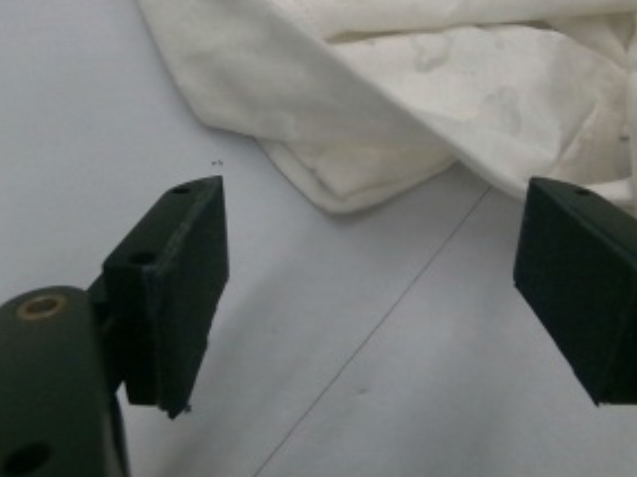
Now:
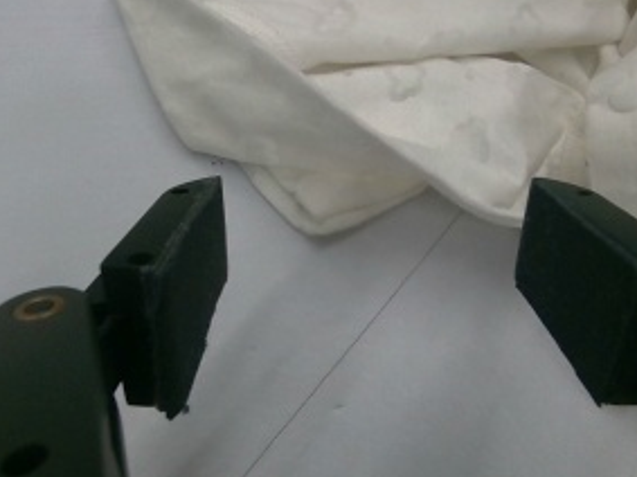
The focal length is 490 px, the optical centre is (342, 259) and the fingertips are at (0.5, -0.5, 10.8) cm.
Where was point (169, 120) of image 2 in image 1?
[183, 94]
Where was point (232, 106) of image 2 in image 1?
[250, 79]
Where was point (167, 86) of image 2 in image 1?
[181, 58]
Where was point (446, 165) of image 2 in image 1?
[476, 139]
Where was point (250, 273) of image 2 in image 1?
[270, 253]
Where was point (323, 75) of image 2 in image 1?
[345, 44]
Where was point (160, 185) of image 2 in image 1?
[173, 164]
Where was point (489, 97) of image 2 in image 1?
[520, 67]
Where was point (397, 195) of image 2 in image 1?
[423, 171]
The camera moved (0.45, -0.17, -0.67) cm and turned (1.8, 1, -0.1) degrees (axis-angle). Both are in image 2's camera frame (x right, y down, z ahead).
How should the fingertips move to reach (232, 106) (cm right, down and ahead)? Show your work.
Same point in image 1: (250, 79)
Lens distortion: small, but there's too little parallax to triangulate reliably
Estimated depth ≈ 15.4 cm
Right of the camera = (x - centre x) · depth / focal length = (232 - 342) · 15.4 / 490 = -3.5 cm
Down from the camera = (y - centre y) · depth / focal length = (106 - 259) · 15.4 / 490 = -4.8 cm
Offset = (right, down, depth) - fingertips = (-3.5, -4.8, 15.4) - (0.5, -0.5, 10.8) = (-4.0, -4.3, 4.6) cm
Is that point where the fingertips would close? no
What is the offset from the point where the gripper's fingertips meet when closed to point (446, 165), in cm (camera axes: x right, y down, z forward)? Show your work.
Same point in image 1: (476, 139)
Lens distortion: small
Corrected for the turn = (476, 139) rotated by (-1.8, -1, 0.1) degrees = (466, 156)
Shift in x = 466 - 446 = 20 px
Pixels from centre = 466 - 342 = 124 px
Depth = (focal length · move right - pixels from centre · move ahead) / shift = (490 · 0.45 - 124 · (-0.67)) / 20 = (220.5 - (-83.08)) / 20 = 303.58 / 20 = 15.2 cm
Right of the camera = (x - centre x) · depth / focal length = (446 - 342) · 15.2 / 490 = 3.2 cm
Down from the camera = (y - centre y) · depth / focal length = (165 - 259) · 15.2 / 490 = -2.9 cm
Offset = (right, down, depth) - fingertips = (3.2, -2.9, 15.2) - (0.5, -0.5, 10.8) = (2.7, -2.4, 4.4) cm
Is that point where the fingertips would close? no
